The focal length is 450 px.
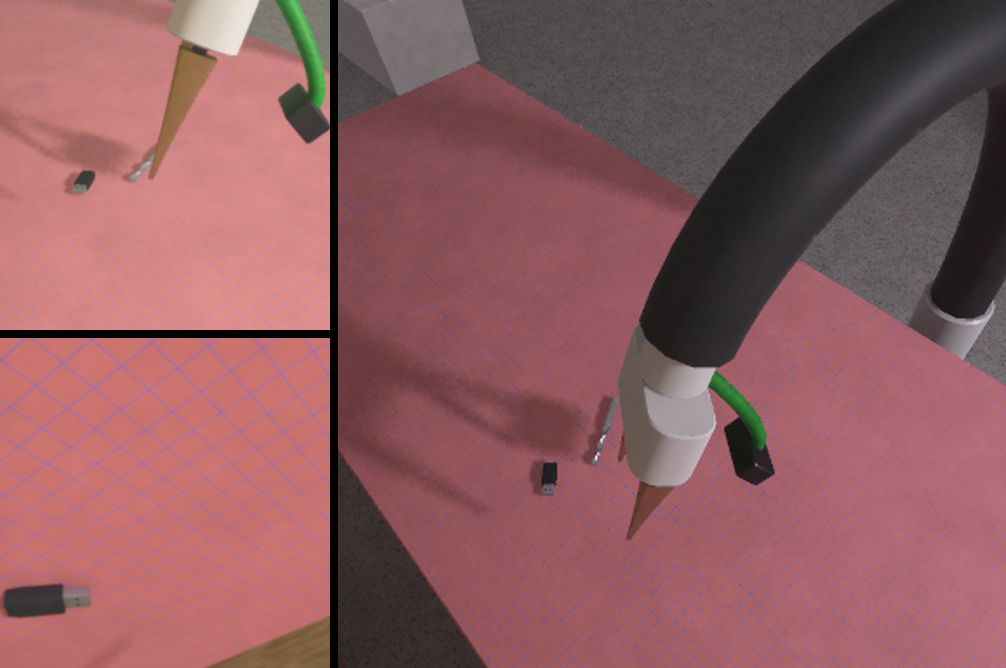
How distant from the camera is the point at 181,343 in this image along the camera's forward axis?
0.411 ft

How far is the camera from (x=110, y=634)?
26.9 centimetres

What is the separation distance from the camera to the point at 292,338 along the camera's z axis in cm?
12.6

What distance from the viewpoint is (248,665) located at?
0.61 meters

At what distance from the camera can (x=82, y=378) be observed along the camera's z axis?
0.433 ft

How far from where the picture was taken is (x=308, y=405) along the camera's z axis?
0.15 m

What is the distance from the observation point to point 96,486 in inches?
6.65

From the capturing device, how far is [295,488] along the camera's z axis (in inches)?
7.11
